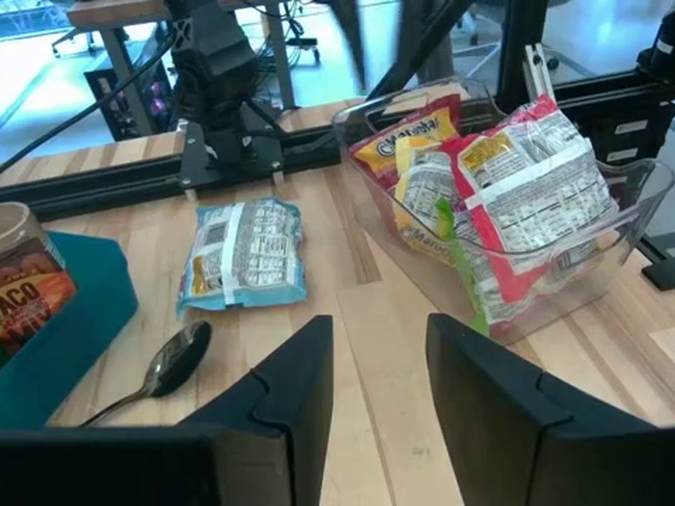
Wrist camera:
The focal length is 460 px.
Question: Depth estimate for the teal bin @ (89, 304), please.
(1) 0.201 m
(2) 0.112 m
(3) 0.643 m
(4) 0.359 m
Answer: 4

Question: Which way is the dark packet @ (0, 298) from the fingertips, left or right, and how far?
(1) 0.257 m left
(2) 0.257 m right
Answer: 1

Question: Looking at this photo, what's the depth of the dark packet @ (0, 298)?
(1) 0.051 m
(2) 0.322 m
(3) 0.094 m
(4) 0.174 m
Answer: 2

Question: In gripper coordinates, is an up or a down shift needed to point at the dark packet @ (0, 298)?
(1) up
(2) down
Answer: 2

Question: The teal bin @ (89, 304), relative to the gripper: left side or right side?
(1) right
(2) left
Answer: 2

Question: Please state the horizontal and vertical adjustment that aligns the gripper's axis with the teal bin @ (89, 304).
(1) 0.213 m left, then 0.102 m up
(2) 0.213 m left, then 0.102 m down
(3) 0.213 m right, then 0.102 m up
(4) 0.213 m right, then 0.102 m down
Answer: 2

